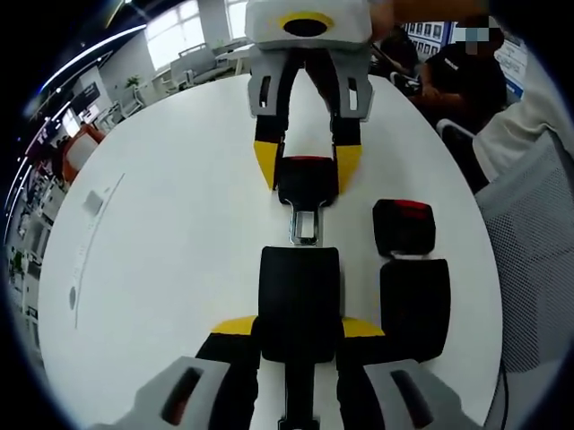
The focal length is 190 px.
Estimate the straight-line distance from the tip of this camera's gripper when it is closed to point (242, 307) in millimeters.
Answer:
45

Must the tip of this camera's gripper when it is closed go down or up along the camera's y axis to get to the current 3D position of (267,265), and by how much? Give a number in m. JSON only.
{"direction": "up", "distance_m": 0.036}

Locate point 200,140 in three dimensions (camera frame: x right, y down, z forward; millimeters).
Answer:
(-146, -135, 242)

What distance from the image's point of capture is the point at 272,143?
0.14 metres

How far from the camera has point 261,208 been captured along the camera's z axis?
0.17m

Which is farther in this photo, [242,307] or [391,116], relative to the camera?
[391,116]

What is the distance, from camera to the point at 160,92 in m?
2.22

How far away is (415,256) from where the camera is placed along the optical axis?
13.8 cm

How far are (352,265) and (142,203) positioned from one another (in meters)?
0.26

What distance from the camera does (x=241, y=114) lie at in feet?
0.89

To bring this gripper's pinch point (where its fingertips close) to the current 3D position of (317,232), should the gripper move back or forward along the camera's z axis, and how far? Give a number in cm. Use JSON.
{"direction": "forward", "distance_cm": 3.6}

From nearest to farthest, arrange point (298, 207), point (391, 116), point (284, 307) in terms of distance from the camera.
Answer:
point (284, 307) → point (298, 207) → point (391, 116)

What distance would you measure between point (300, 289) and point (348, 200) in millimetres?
102

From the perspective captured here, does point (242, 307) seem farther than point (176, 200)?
No

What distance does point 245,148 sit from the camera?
218mm

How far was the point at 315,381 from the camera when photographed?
9.9cm

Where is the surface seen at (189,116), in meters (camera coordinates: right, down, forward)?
(-0.221, -0.232, 0.300)

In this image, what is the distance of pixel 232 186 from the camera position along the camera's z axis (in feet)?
0.61

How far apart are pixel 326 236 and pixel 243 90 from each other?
405 mm

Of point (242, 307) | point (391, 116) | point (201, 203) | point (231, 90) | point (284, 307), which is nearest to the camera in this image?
point (284, 307)

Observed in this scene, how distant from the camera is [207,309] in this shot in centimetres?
12.7

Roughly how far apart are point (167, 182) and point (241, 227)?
0.460 feet

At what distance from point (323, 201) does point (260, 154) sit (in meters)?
0.07

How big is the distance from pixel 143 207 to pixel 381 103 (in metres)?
0.43

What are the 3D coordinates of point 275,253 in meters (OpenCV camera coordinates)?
(-0.012, 0.015, 0.112)

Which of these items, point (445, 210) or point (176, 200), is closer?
point (445, 210)

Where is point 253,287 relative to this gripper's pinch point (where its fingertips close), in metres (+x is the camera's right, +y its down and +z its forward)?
(-0.036, -0.014, 0.021)
